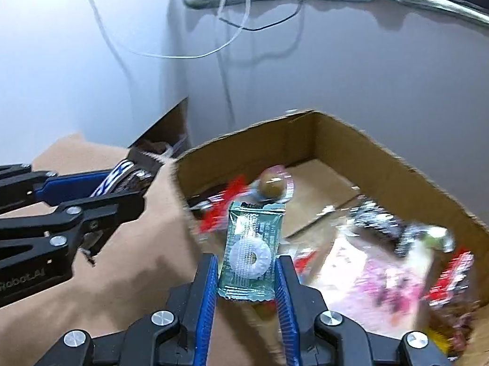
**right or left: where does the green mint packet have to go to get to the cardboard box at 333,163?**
right

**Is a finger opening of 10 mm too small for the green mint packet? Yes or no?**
yes

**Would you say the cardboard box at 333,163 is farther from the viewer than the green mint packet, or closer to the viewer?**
farther

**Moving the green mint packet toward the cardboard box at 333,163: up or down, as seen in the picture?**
up

